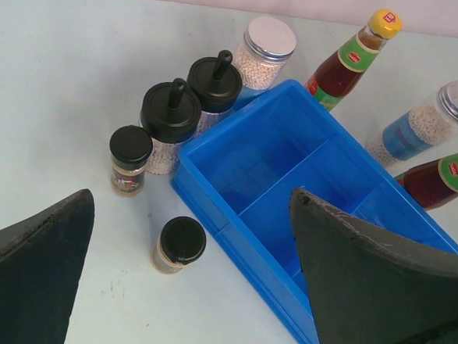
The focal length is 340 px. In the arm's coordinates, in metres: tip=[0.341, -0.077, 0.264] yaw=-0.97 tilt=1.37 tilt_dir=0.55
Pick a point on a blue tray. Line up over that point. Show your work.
Blue tray: at (281, 148)
Going straight down, the gripper lands at: (144, 278)
Error right in the image ≈ 0.181 m
Error up in the image ≈ 0.178 m
Image right, in the arm's axes = (cos(yaw), sin(yaw)) = (cos(-0.97), sin(-0.97)) = (0.565, -0.825)
Image up, in the arm's axes = (-sin(yaw), cos(yaw)) = (0.825, 0.565)
Move = error right × image right + error up × image up = 0.181 × (0.565, -0.825) + 0.178 × (0.825, 0.565) = (0.249, -0.049) m
New position = tip + move = (0.341, -0.077) + (0.249, -0.049) = (0.590, -0.126) m
Distance to move = √(0.249² + (-0.049)²) = 0.254 m
Lined up before the move (within 0.02 m)? 0.254 ≥ 0.02, so no
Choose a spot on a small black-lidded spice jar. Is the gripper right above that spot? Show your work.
Small black-lidded spice jar: at (131, 146)
Going straight down, the gripper lands at: (144, 278)
Error right in the image ≈ -0.028 m
Error up in the image ≈ 0.105 m
Image right, in the arm's axes = (cos(yaw), sin(yaw)) = (cos(-0.97), sin(-0.97)) = (0.565, -0.825)
Image up, in the arm's axes = (-sin(yaw), cos(yaw)) = (0.825, 0.565)
Move = error right × image right + error up × image up = -0.028 × (0.565, -0.825) + 0.105 × (0.825, 0.565) = (0.071, 0.082) m
New position = tip + move = (0.341, -0.077) + (0.071, 0.082) = (0.412, 0.005) m
Distance to move = √(0.071² + 0.082²) = 0.108 m
Lined up (within 0.02 m)? 0.108 ≥ 0.02, so no
